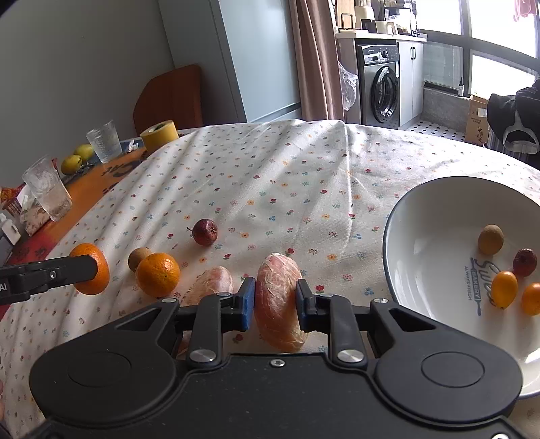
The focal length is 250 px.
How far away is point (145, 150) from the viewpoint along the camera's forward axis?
0.520m

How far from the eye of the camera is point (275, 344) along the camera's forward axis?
0.115m

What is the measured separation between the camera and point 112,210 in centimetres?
32.5

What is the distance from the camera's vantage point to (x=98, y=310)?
19.4 centimetres

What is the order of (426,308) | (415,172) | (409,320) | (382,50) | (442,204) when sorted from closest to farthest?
(409,320), (426,308), (442,204), (415,172), (382,50)

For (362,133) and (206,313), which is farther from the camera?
(362,133)

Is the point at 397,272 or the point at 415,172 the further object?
the point at 415,172

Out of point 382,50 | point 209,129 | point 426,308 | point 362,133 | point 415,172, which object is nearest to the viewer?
point 426,308

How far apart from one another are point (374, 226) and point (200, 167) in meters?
0.276

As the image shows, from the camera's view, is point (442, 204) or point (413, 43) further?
point (413, 43)

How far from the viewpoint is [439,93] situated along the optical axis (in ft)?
6.074

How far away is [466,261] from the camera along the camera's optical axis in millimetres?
165

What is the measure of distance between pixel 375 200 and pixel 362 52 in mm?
1431

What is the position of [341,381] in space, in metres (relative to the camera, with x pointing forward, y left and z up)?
(0.048, -0.015, -0.036)

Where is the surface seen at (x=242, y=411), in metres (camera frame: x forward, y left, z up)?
(0.039, 0.007, -0.037)

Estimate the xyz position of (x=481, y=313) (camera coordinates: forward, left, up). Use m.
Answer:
(0.129, -0.149, -0.066)

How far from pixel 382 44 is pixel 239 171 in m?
1.654

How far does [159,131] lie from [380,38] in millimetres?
1599

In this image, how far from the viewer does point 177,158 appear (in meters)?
0.419

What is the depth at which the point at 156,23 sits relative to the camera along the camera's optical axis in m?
0.873

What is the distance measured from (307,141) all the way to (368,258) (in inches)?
9.26

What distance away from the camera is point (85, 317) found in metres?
0.186

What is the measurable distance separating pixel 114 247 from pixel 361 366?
0.992ft
